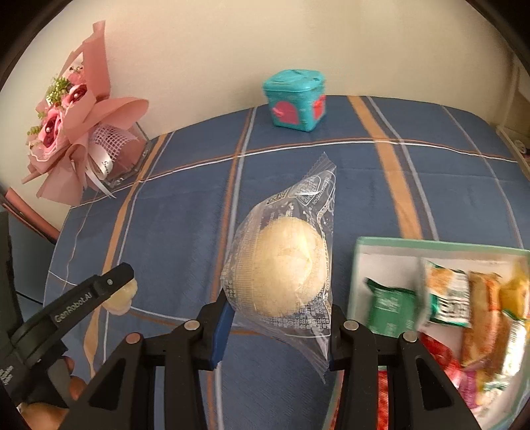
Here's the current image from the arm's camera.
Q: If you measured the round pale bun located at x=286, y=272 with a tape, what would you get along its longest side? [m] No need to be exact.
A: Roughly 0.05 m at its longest.
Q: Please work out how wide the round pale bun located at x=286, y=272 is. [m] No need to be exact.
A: Probably around 0.04 m.
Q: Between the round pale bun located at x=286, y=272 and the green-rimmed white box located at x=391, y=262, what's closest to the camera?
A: The round pale bun is the nearer one.
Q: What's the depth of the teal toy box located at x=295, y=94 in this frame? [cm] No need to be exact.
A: It's about 23 cm away.
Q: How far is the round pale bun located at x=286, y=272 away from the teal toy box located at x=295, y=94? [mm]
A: That's roughly 250 mm.
